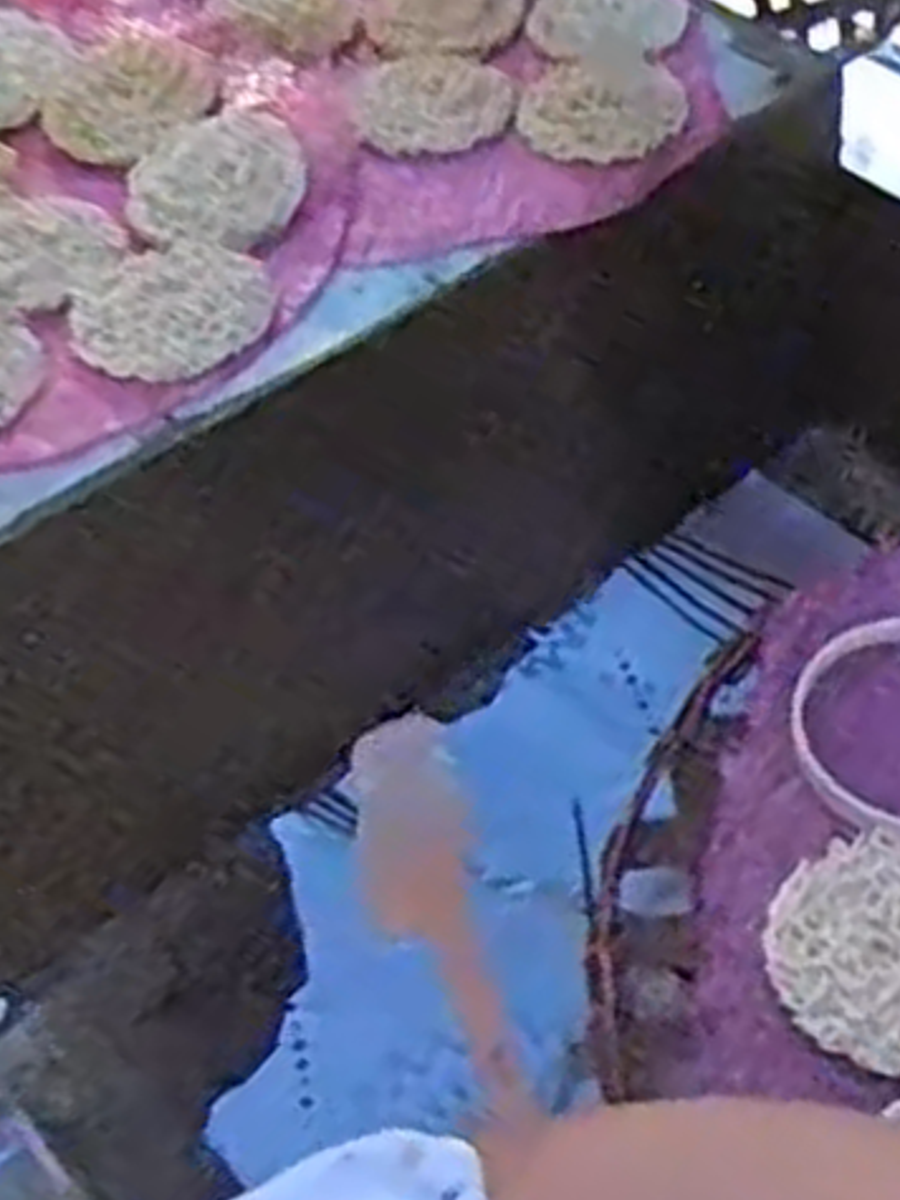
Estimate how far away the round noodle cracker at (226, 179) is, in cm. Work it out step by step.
Opposite edges: (127, 179), (308, 179)
Physical size ≈ 8.1 cm
Size in pixels = 308 − 127 = 181 px
Focal length ≈ 1710 px
Distance = focal length × physical size / size in pixels = 1710 × 8.1 / 181 = 76.5 cm
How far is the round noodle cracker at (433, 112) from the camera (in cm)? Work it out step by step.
Opposite edges: (350, 111), (515, 102)
Physical size ≈ 8.0 cm
Size in pixels = √((515 − 350)² + (111 − 102)²) = 165 px
Distance = focal length × physical size / size in pixels = 1710 × 8.0 / 165 = 82.9 cm
